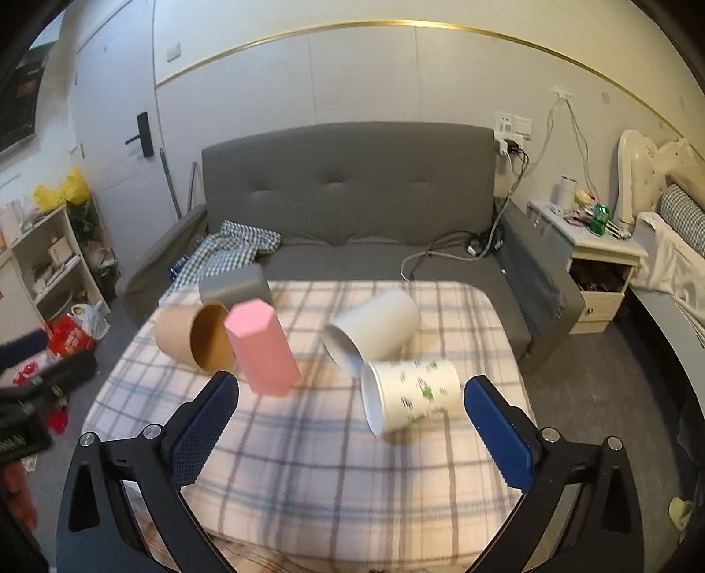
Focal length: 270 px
If the camera were pointing due south, would the tan cup located at (189, 333) be east or west of the plain white cup located at (373, 329)?
east
If this photo were rotated a quarter turn anticlockwise, which part would the tan cup located at (189, 333) end up in, bottom or top?
bottom
